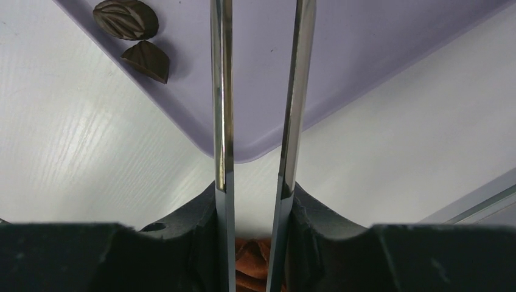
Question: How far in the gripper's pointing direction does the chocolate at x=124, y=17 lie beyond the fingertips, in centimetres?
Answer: 7.5

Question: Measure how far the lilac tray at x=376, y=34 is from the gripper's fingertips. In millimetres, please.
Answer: 111

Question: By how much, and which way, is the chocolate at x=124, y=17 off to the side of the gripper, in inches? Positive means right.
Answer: -3.0

